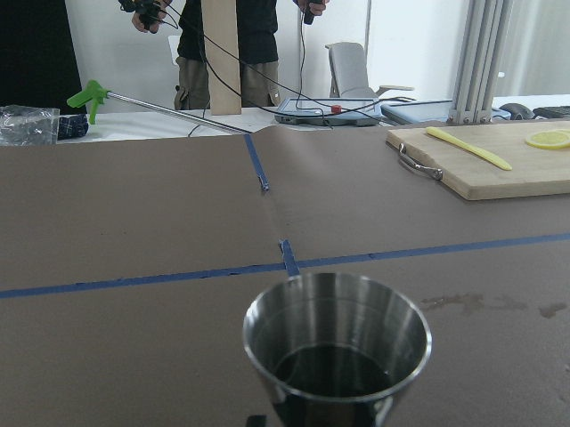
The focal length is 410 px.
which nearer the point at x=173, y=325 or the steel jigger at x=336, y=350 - the steel jigger at x=336, y=350
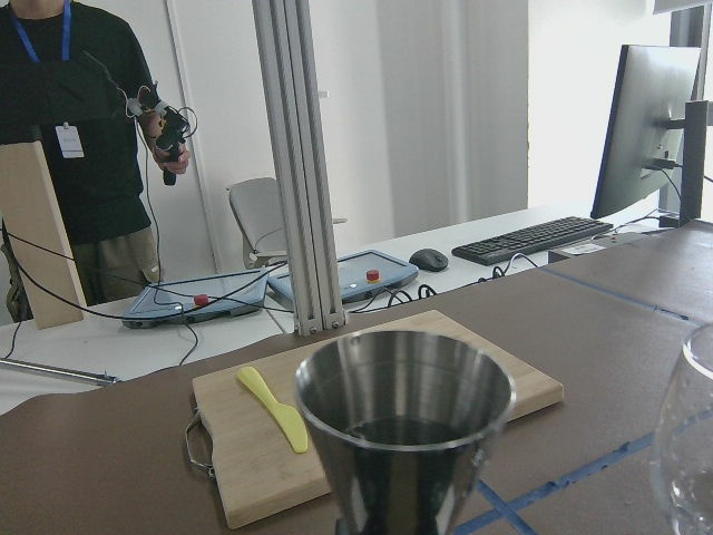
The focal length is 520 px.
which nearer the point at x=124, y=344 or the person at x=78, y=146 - the point at x=124, y=344
